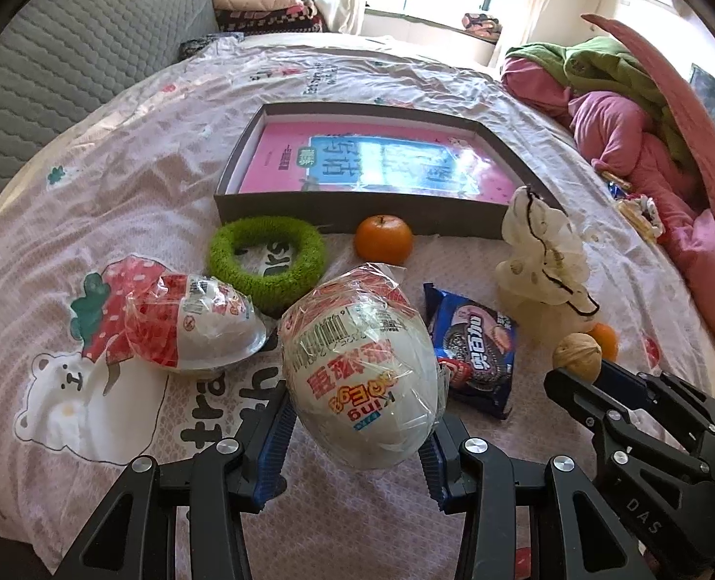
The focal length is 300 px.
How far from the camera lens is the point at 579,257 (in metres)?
0.18

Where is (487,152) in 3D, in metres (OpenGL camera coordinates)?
(0.174, 0.188, -0.347)

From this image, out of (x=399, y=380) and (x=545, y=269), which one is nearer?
(x=399, y=380)

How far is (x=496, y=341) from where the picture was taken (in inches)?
6.11

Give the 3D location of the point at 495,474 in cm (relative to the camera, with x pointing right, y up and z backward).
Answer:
(3.5, -4.6, -6.0)

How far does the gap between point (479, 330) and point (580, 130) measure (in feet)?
2.50

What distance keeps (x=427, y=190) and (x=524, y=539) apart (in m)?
0.28

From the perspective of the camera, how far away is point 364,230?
0.19 meters

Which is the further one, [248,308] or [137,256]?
[137,256]

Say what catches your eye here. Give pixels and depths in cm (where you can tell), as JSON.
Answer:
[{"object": "large white King Egg toy", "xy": [360, 366], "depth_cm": 7.8}, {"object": "green fuzzy ring", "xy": [268, 259]}, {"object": "pink book", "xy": [375, 162], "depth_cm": 28.7}, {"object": "grey box", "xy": [360, 215], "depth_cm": 21.0}]

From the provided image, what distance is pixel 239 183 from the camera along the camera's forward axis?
23.6 centimetres

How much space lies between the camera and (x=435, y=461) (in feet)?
0.23

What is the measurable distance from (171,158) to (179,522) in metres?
0.32

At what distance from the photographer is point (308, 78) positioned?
18.67 inches

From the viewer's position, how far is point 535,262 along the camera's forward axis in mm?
150

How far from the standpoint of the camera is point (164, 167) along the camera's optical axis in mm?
249

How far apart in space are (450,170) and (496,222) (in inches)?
4.20

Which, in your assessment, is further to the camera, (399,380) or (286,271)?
(286,271)
